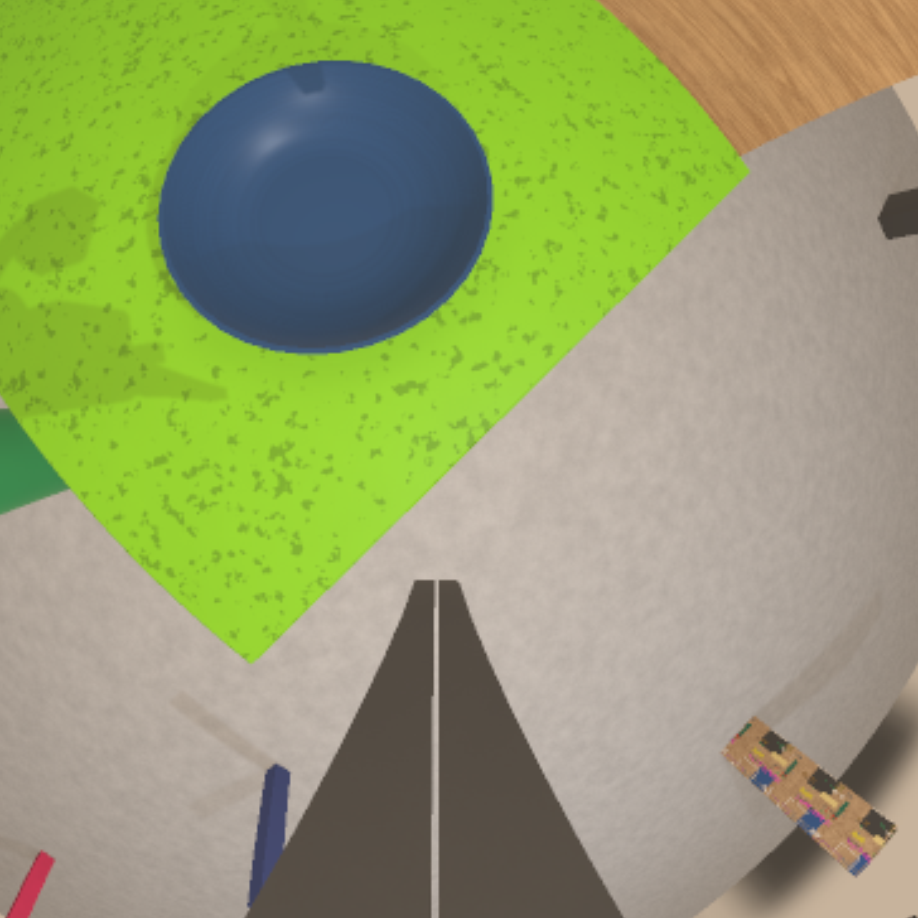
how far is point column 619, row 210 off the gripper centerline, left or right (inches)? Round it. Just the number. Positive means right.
+5
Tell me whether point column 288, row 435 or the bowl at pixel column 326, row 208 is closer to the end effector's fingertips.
point column 288, row 435
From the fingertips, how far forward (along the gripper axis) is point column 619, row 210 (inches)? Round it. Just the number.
8
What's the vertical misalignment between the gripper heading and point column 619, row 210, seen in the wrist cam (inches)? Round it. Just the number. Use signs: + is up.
+6
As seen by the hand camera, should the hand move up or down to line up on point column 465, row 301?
up
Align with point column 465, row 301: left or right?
right
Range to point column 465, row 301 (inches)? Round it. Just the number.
10
